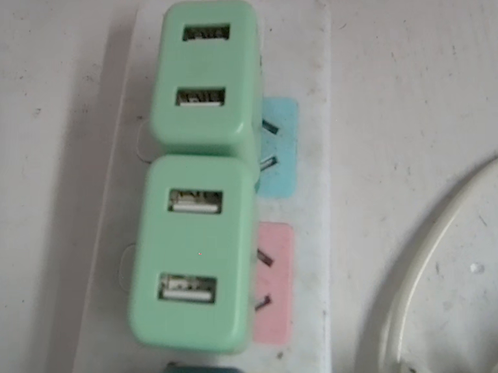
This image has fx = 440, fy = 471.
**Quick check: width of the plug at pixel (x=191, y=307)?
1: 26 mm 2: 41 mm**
1

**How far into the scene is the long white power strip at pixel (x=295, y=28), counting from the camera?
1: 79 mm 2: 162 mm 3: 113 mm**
2

